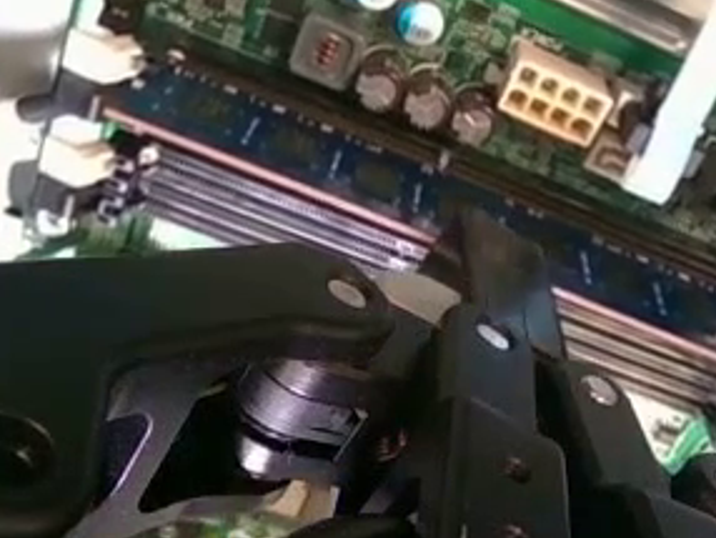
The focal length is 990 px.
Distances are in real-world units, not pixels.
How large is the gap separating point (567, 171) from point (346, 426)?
0.092m

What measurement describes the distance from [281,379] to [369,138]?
3.07 inches

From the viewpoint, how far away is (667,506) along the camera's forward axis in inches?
3.69

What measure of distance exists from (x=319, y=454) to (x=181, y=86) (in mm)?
81

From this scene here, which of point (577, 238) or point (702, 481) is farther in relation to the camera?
point (577, 238)

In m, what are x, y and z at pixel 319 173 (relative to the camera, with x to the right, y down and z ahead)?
(-0.006, -0.016, 0.166)

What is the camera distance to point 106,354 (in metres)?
0.085

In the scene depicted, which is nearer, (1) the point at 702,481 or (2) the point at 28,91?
(1) the point at 702,481

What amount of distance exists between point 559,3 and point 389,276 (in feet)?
0.241

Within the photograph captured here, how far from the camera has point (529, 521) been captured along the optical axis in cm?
8.4

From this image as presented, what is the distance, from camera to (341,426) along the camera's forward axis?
115 millimetres

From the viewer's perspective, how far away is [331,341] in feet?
0.356

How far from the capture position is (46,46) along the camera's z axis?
0.653ft

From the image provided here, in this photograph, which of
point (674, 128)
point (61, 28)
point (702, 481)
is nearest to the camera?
point (702, 481)

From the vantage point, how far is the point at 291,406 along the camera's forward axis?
111 millimetres

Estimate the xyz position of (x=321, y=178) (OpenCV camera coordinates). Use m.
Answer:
(-0.006, -0.015, 0.165)

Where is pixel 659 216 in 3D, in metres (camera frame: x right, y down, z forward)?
(0.060, -0.010, 0.194)

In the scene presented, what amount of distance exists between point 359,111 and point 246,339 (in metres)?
0.088

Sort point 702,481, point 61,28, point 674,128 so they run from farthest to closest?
point 61,28, point 674,128, point 702,481

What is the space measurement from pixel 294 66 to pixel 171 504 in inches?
3.78

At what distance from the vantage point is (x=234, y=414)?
4.31 inches

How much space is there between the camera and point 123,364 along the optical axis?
86mm

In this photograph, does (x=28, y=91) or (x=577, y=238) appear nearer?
(x=577, y=238)
